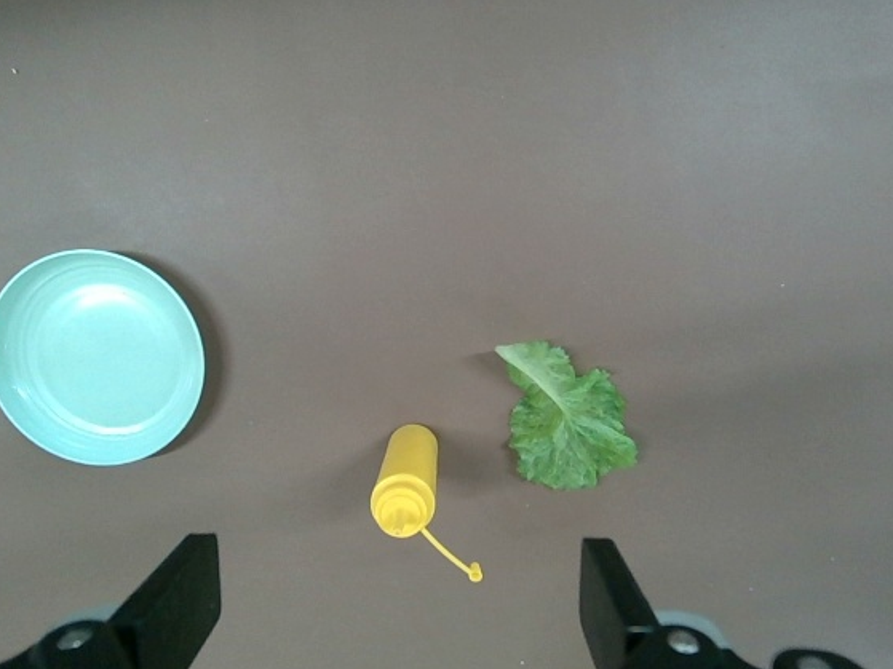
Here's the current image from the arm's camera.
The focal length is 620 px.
Input: If the gripper moves left in the camera's view, relative to the green lettuce leaf is it heading away from it or toward it?
Output: Away from it
Input: To move the view from the green lettuce leaf over to the yellow squeeze bottle at 404,489, should the camera pan right or left?
Output: Left
